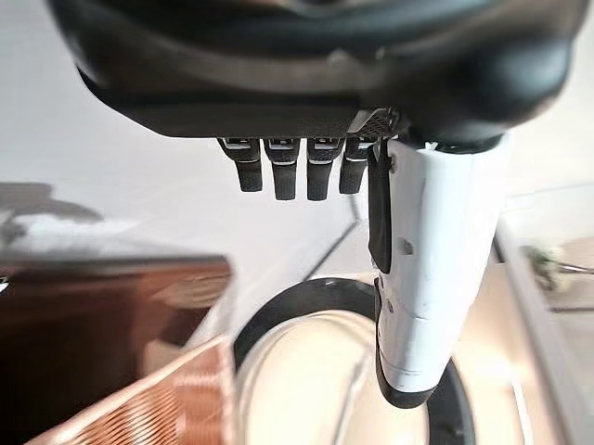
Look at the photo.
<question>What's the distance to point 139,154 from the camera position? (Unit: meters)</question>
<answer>0.630 meters</answer>
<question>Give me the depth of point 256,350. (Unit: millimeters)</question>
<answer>463 millimeters</answer>
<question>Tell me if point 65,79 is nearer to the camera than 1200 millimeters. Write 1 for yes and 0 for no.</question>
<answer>1</answer>
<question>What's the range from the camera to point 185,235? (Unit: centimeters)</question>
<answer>71.5 centimeters</answer>
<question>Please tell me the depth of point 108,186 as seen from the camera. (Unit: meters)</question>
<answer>0.579 meters</answer>
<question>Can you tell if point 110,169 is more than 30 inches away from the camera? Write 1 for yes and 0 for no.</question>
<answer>0</answer>
